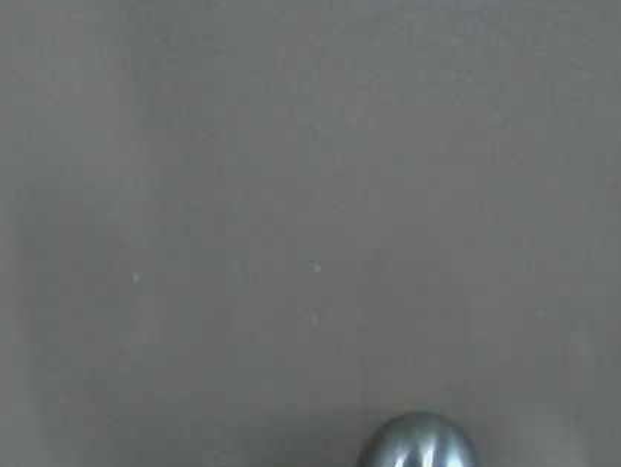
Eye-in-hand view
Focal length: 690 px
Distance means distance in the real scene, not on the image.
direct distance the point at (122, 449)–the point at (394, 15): 11.5 centimeters
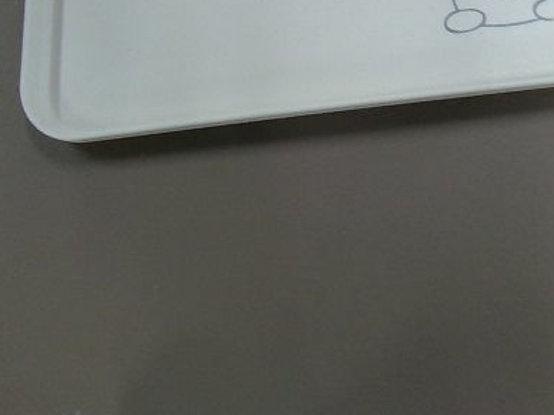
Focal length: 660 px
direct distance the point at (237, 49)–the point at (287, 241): 10.3 centimeters
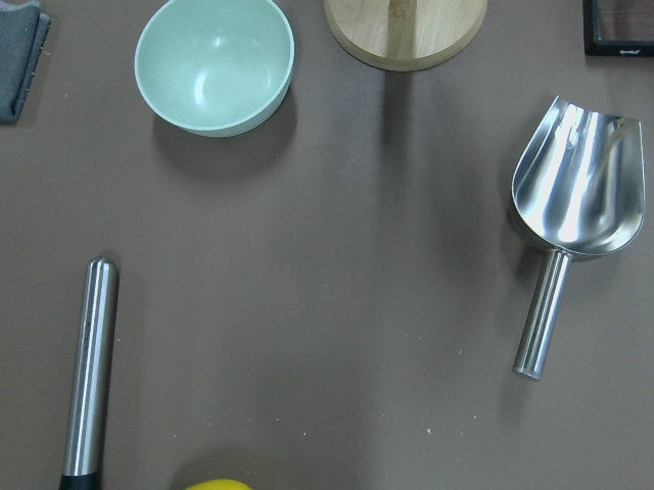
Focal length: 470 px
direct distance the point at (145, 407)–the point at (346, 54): 35.7 centimeters
